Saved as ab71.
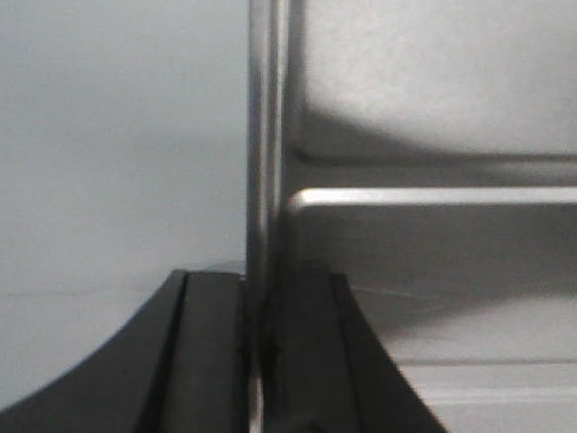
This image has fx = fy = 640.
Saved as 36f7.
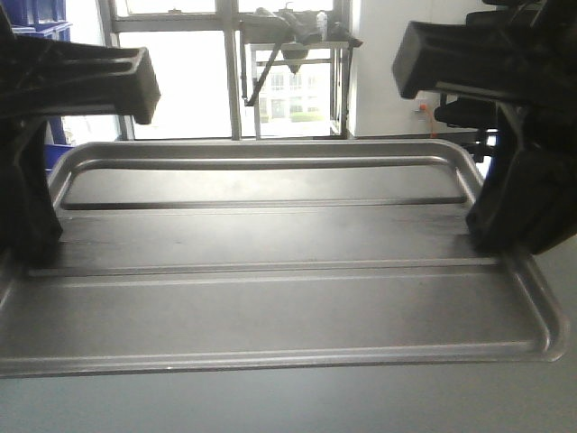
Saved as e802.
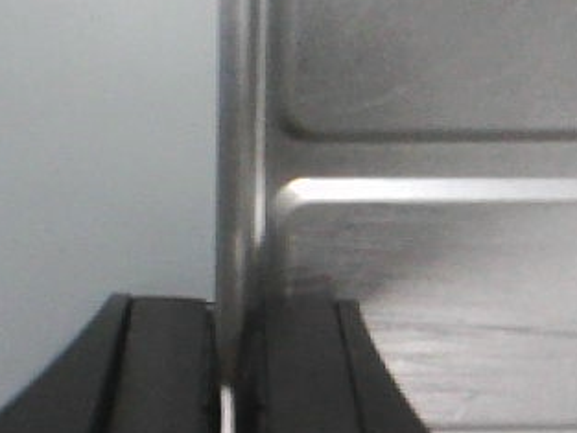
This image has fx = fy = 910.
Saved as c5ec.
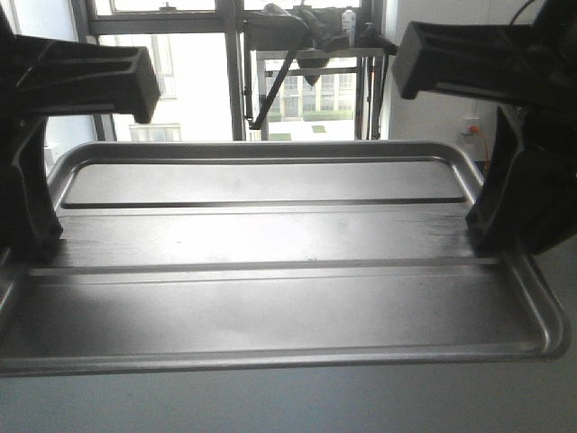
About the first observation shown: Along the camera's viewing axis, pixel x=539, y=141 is thirteen centimetres out.
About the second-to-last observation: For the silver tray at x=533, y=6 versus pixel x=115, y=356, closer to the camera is pixel x=115, y=356.
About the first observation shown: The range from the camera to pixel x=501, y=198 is thirteen centimetres.
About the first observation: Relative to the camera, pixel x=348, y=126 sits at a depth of twelve centimetres.
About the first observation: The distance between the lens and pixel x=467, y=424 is sixteen centimetres.
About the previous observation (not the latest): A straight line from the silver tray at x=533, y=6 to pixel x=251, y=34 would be four centimetres long.
